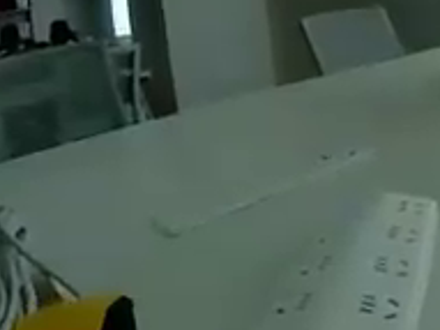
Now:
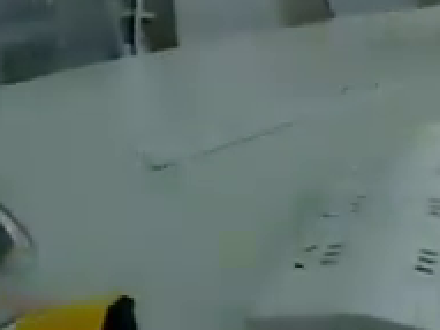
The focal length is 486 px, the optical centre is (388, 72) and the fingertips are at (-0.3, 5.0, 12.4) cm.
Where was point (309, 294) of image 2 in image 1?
[284, 329]
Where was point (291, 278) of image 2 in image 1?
[271, 319]
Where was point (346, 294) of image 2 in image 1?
[310, 328]
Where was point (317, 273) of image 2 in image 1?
[291, 315]
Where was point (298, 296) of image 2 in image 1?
out of view
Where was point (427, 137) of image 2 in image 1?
[383, 204]
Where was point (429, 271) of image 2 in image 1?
[369, 311]
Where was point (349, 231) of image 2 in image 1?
[315, 284]
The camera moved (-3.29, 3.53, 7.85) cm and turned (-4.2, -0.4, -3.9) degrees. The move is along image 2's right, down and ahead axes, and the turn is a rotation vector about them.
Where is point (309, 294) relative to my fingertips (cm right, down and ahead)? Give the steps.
In image 1: (284, 329)
Lens distortion: too large to triangulate
Depth by eye ≈ 16.4 cm
Right of the camera ≈ -2.9 cm
Down from the camera ≈ 8.1 cm
Offset = (right, down, depth) - fingertips = (-2.9, 8.1, 16.4) - (-0.3, 5.0, 12.4) = (-2.6, 3.1, 4.0) cm
Would the fingertips close on that exact spot? no
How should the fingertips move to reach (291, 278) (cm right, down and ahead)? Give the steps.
In image 1: (271, 319)
Lens distortion: too large to triangulate
Depth by eye ≈ 17.7 cm
Right of the camera ≈ -3.8 cm
Down from the camera ≈ 8.1 cm
Offset = (right, down, depth) - fingertips = (-3.8, 8.1, 17.7) - (-0.3, 5.0, 12.4) = (-3.5, 3.1, 5.3) cm
Would the fingertips close on that exact spot? no
